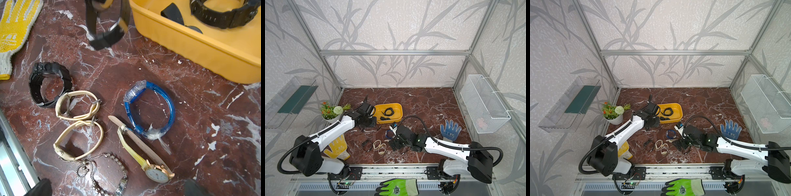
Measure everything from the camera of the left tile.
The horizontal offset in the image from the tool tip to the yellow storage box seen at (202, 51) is 11.2 centimetres to the right.
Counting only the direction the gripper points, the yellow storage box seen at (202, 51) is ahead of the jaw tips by 13.4 centimetres.
